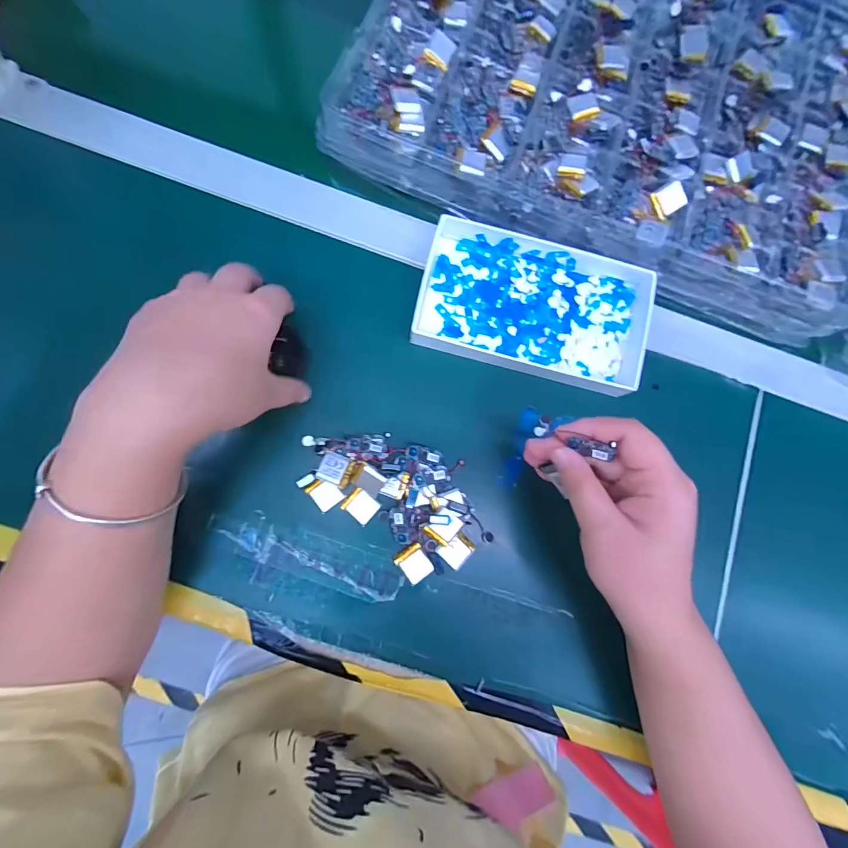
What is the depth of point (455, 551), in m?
0.289
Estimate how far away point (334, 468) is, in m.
0.287
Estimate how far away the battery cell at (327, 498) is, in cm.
29.1
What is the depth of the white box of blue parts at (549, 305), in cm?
31.9
